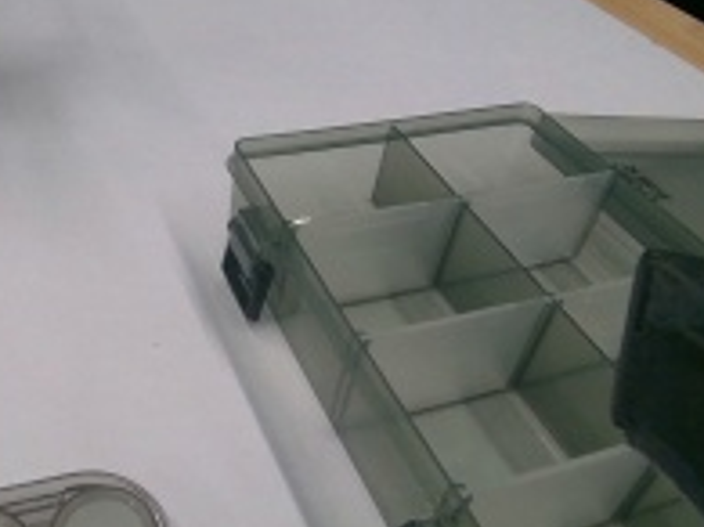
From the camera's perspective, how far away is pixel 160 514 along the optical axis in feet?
0.625

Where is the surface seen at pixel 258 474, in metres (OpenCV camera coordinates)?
(-0.027, 0.060, 0.225)

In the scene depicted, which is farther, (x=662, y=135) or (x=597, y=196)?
(x=662, y=135)

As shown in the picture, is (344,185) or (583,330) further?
(344,185)

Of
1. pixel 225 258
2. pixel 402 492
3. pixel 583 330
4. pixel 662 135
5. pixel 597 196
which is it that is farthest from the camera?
pixel 662 135

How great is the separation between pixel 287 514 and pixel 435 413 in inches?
2.34

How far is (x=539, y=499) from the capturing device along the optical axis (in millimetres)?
202

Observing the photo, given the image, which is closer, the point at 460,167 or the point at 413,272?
the point at 413,272

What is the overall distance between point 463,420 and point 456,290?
0.161 ft

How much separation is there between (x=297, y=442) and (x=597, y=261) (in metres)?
0.144

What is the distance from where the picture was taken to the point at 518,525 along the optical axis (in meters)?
0.209

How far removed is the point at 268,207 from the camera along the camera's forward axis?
0.823ft

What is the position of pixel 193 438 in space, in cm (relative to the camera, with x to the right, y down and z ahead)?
(-4.7, 5.2, 22.9)

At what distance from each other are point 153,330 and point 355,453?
78 millimetres

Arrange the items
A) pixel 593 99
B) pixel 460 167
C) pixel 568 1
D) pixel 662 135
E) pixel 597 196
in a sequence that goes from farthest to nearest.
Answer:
pixel 568 1 → pixel 593 99 → pixel 662 135 → pixel 460 167 → pixel 597 196

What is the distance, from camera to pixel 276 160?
0.282 m

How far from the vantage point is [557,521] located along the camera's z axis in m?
0.220

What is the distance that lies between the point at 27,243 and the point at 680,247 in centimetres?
22.5

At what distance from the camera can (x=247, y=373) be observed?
25.2 centimetres

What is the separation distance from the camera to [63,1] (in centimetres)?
42.3

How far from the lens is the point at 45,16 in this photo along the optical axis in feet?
1.331

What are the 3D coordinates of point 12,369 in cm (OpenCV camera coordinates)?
(-10.5, 3.4, 23.2)

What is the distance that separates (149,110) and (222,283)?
119mm
